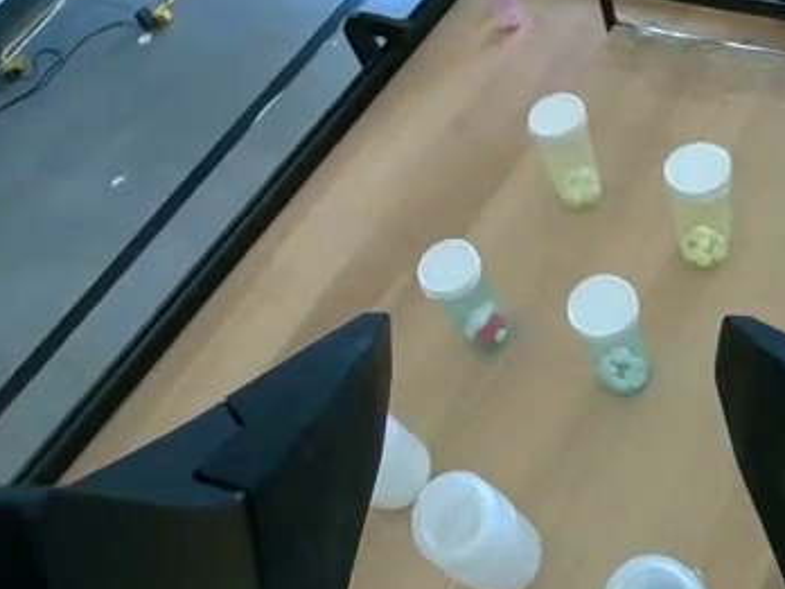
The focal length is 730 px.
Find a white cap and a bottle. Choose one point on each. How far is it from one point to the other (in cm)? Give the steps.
White cap: at (447, 271), depth ≈ 30.3 cm
Bottle: at (698, 165), depth ≈ 29.6 cm
Gap across the image ≈ 11.1 cm
Depth gap = 30.3 - 29.6 = 0.7 cm
Total distance = sqrt(gap across the image^2 + depth gap^2) = sqrt(11.1^2 + 0.7^2) = 11.1 cm
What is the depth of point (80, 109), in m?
2.467
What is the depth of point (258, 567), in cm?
6.2
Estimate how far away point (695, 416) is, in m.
0.300
